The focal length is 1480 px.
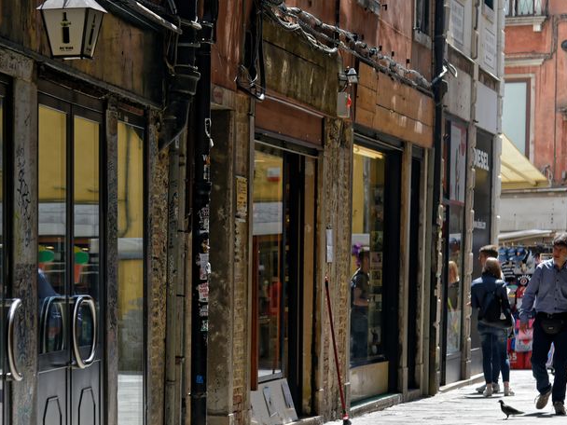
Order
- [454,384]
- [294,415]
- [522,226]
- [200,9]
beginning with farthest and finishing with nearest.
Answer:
[522,226] > [454,384] > [294,415] > [200,9]

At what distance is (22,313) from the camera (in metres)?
7.78

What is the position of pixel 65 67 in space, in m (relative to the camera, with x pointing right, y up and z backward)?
(-1.22, 0.81, -8.25)

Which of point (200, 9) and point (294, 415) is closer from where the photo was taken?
point (200, 9)

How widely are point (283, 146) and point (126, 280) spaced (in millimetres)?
4153

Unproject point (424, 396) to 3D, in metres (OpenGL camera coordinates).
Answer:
(1.75, -2.28, -18.30)

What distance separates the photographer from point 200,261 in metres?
10.7

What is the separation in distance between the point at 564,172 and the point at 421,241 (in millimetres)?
17994

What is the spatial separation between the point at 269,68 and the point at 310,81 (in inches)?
50.8

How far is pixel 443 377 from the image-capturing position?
756 inches

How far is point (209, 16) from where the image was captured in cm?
1082

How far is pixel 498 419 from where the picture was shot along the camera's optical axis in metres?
14.8

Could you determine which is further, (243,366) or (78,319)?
(243,366)

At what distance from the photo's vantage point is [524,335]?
77.1ft

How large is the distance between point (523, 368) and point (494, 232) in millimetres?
2405

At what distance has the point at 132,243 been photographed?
9708 mm

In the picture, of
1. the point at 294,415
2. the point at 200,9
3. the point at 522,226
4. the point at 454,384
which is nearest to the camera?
the point at 200,9

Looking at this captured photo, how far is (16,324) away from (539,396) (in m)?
8.61

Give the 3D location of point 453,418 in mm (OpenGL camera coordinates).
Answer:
(1732, -2102, -15031)

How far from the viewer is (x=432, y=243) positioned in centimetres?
1849

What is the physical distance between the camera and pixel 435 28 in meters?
18.8

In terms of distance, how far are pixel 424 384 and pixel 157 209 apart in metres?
8.87

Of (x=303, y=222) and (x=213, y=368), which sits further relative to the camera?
(x=303, y=222)
